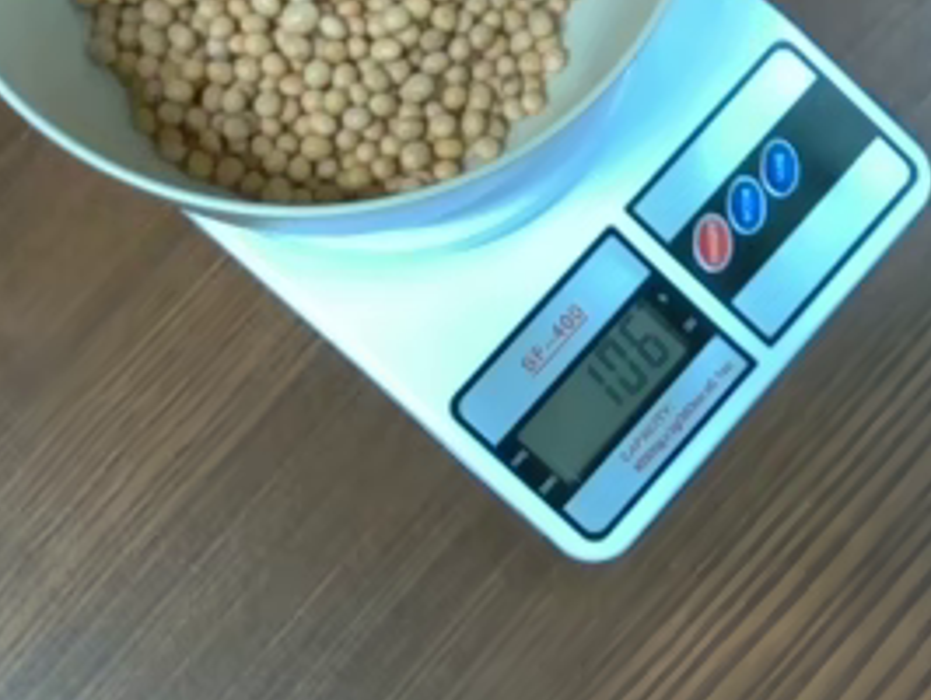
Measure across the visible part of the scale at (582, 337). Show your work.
Real span: about 15.0 cm
Edge pixels: (399, 401), (761, 2)
Apparent span = sqrt((761 - 399)^2 + (401 - 2)^2) = 539 px
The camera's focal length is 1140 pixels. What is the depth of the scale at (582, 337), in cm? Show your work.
Depth = focal length * real span / apparent span = 1140 * 15.0 / 539 = 31.7 cm
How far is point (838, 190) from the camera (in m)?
0.31
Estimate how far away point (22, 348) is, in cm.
32.4
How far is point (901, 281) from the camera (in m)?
0.33
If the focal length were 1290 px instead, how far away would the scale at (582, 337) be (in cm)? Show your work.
Depth = focal length * real span / apparent span = 1290 * 15.0 / 539 = 35.9 cm
